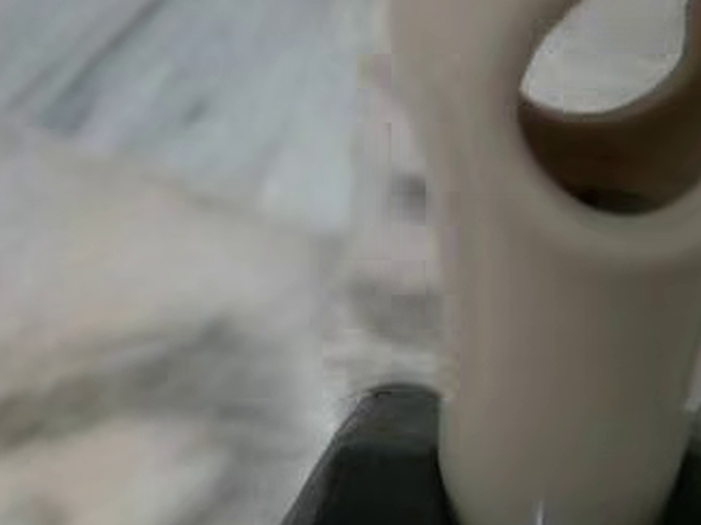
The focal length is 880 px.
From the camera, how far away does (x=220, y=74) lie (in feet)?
2.831

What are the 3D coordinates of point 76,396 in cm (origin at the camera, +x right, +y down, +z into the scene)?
(-24.6, 12.4, 82.7)

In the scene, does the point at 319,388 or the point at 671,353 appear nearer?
the point at 671,353

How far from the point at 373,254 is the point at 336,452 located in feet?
2.257

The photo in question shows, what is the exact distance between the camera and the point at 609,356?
0.059m

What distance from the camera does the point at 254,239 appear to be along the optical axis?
807 millimetres

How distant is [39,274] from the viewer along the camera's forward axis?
871 millimetres

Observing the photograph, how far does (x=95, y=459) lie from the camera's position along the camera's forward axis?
2.654ft

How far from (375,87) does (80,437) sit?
1.353ft

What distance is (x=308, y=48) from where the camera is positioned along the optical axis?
0.842 meters

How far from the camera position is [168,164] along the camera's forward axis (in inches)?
33.74

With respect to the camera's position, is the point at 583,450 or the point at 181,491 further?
the point at 181,491

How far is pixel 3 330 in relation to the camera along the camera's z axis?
865 mm

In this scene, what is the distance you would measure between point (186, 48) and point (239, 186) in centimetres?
15.1

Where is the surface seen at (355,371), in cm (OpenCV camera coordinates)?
(0.5, 9.1, 73.2)

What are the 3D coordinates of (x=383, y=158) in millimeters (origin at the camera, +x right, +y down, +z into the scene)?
(31, -90, 785)

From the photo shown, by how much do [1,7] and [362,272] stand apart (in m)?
0.465

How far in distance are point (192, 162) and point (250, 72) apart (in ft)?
0.326

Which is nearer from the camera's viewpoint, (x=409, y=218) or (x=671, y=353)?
(x=671, y=353)

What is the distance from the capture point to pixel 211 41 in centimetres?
87.4

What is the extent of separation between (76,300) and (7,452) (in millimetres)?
154
